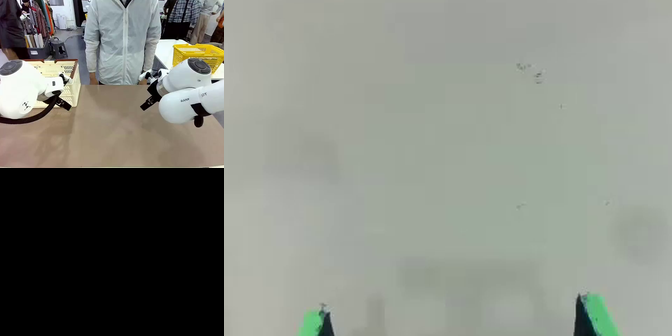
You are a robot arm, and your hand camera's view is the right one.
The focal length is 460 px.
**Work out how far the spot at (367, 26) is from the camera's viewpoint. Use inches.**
11.2 inches.

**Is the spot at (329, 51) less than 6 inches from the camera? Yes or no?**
No.

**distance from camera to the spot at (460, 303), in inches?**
10.2 inches.

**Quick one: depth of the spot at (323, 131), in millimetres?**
268 millimetres.

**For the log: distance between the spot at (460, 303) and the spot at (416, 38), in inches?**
6.6 inches.

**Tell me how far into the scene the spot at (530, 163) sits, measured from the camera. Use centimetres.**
28.3 centimetres.

